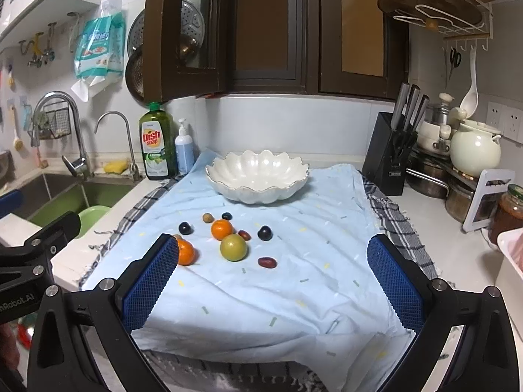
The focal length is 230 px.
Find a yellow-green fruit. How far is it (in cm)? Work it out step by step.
Position in the image: (233, 247)
Endpoints: (219, 247), (247, 247)
Apparent size = 247 - 219 = 28 px
Actual size ≈ 4.8 cm
Distance from the camera = focal length * actual size / apparent size = 230 * 4.8 / 28 = 39.4 cm
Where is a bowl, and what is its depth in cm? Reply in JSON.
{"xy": [250, 178], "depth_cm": 71.3}
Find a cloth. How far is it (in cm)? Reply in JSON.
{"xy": [320, 311], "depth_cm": 27.3}
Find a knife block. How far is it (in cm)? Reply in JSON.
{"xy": [384, 168], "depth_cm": 60.2}
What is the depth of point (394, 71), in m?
0.73
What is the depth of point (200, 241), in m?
0.43
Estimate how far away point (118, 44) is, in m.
0.60
